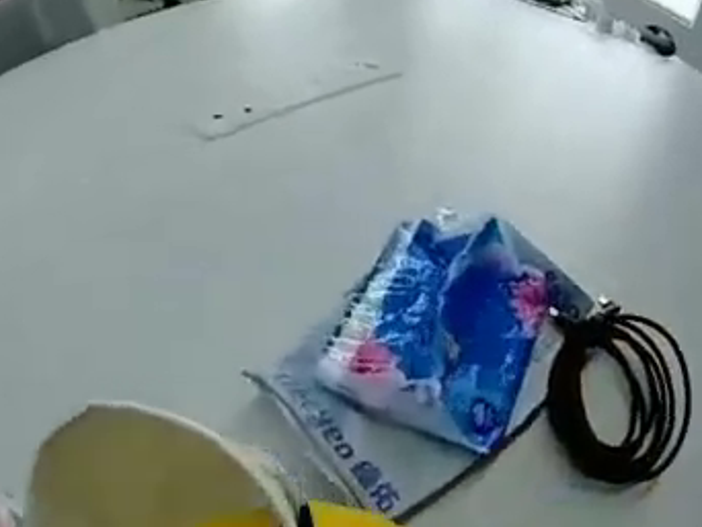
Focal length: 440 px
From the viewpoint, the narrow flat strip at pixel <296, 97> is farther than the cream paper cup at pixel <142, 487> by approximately 14.2 inches.
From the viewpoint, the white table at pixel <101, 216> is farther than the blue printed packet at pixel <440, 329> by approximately 3.8 inches.
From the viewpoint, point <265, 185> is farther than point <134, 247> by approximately 2.2 inches.
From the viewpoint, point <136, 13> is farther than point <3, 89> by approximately 79.0 inches.
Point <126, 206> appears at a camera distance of 12.7 inches.
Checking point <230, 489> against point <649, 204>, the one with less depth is point <230, 489>.
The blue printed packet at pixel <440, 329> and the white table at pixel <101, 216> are 10.9 inches apart.
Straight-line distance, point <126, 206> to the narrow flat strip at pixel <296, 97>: 9.2 inches.
